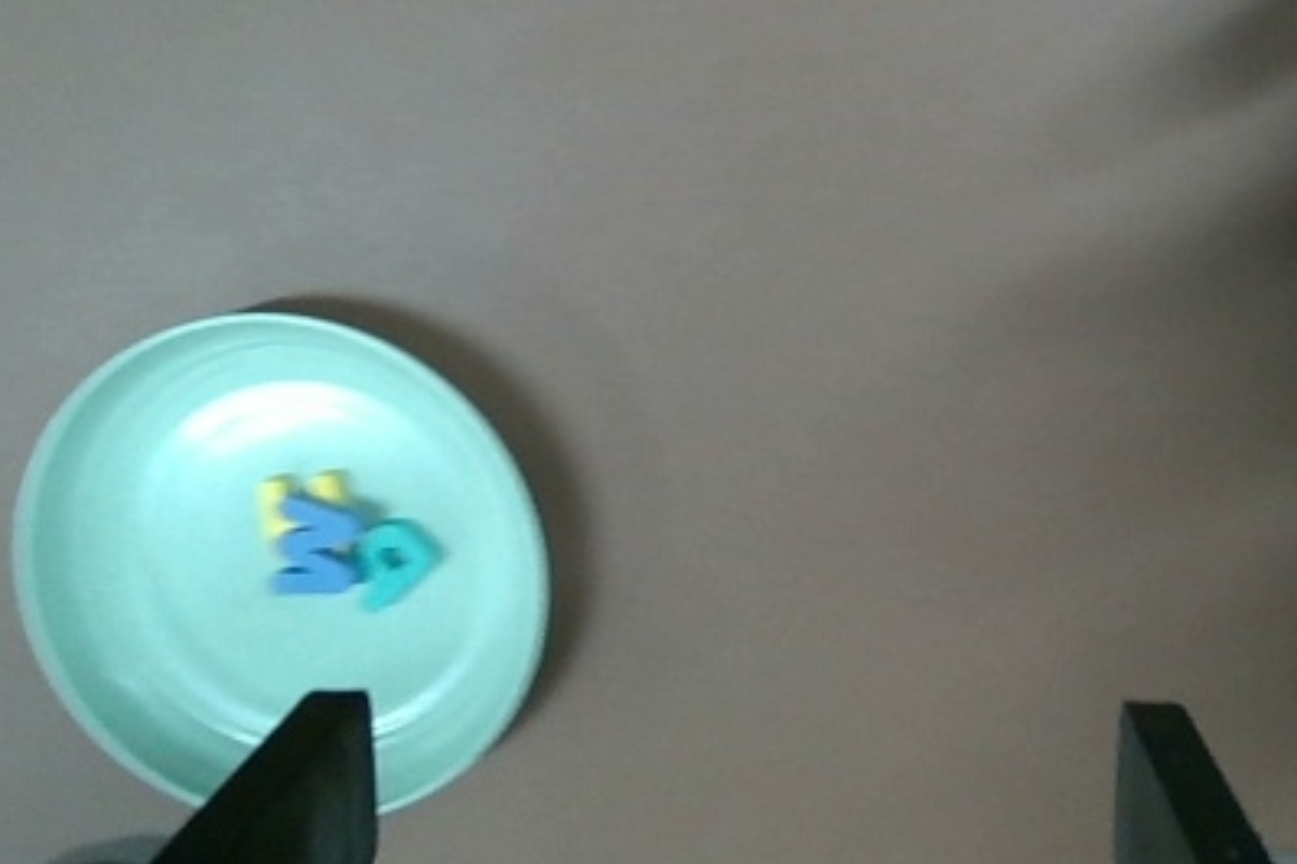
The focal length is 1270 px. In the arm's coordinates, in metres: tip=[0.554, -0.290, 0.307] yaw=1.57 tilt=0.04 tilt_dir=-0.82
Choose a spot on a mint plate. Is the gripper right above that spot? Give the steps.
Mint plate: at (151, 506)
Spot straight below the gripper: (823, 360)
Gap right in the image ≈ -0.261 m
Gap up in the image ≈ -0.052 m
Image right, in the arm's axes = (cos(yaw), sin(yaw)) = (cos(1.57), sin(1.57)) = (0.001, 1.000)
Image up, in the arm's axes = (-sin(yaw), cos(yaw)) = (-1.000, 0.001)
Move = gap right · image right + gap up · image up = -0.261 · (0.001, 1.000) + (-0.052) · (-1.000, 0.001) = (0.052, -0.261) m
Goal = tip + move = (0.554, -0.290) + (0.052, -0.261) = (0.606, -0.551) m
Length of the move = √(0.052² + (-0.261)²) = 0.266 m
Lined up (within 0.02 m)? 0.266 ≥ 0.02, so no
